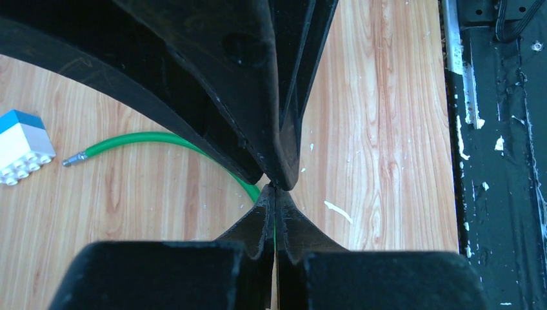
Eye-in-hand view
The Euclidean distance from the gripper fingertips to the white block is 31.4cm.
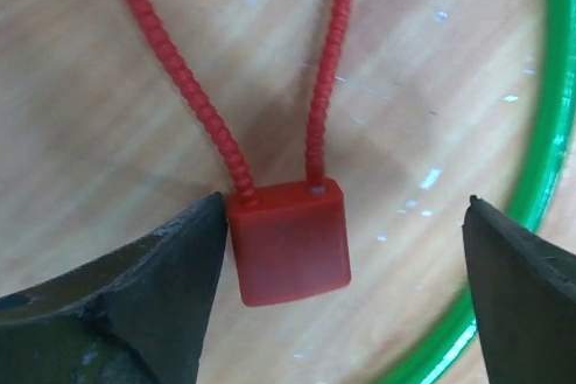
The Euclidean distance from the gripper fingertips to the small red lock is 1.8cm.
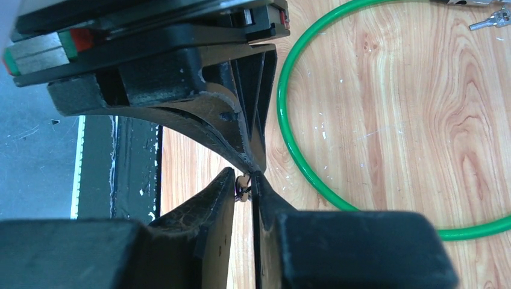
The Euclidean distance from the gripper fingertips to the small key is 35.1cm.
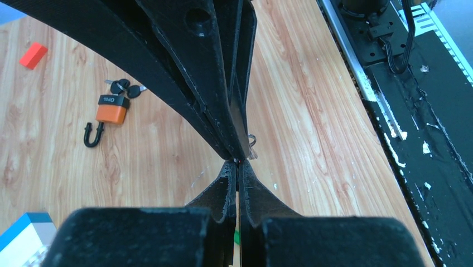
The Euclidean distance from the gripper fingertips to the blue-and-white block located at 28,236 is 34.0cm.
